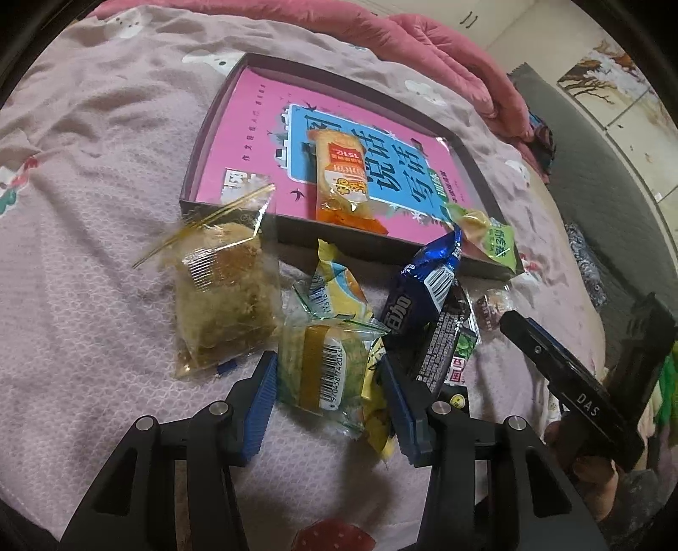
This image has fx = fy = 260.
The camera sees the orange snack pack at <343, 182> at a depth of 14.8 cm.
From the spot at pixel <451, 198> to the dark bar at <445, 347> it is 20.6 cm.
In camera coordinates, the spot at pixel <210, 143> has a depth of 14.1 cm.
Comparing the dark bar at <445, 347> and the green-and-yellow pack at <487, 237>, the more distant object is the green-and-yellow pack.
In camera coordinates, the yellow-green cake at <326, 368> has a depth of 9.4 cm.
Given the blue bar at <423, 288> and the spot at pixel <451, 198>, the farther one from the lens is the spot at pixel <451, 198>.
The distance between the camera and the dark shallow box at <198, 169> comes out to 12.3 cm.
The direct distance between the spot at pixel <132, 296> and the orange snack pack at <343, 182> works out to 12.9 cm.
